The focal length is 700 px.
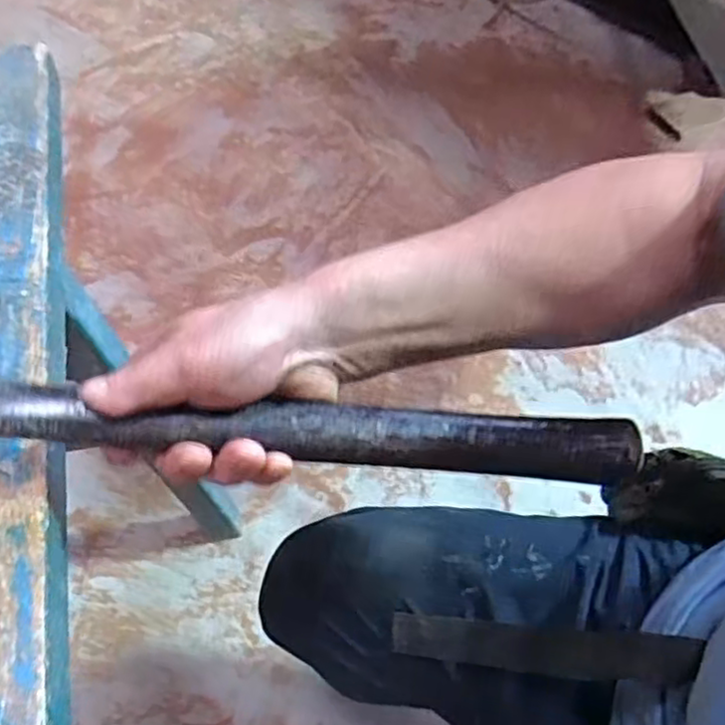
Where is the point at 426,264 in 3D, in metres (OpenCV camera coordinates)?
(0.030, -0.046, 0.376)

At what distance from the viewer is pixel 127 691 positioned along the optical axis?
2.446 ft

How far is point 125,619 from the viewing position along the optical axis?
0.799 metres

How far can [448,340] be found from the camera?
15.21 inches

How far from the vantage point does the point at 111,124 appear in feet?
4.588

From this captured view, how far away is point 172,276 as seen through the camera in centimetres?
114.9

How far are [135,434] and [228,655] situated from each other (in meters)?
0.546

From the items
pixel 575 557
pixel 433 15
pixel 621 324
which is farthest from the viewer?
pixel 433 15

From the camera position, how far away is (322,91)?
58.86 inches

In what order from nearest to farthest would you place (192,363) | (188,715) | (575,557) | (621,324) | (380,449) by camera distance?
1. (192,363)
2. (380,449)
3. (621,324)
4. (575,557)
5. (188,715)

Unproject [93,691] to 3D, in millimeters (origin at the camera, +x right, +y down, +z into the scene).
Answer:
(-320, 391, 744)

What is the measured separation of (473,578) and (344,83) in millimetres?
1218

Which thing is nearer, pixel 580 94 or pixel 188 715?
pixel 188 715

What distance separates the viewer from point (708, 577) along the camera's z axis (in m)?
0.444

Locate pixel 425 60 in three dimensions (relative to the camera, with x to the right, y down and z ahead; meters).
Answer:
(0.114, -0.590, 1.573)

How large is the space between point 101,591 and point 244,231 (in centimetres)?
64.4

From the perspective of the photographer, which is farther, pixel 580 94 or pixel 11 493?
pixel 580 94

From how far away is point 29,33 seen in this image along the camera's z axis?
153.3cm

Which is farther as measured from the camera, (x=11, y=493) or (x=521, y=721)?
(x=521, y=721)

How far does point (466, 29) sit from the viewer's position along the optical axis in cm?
165.9

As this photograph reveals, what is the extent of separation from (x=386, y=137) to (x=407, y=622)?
1.051 m

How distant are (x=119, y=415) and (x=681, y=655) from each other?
31.8 cm

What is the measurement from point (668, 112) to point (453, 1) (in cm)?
56.2
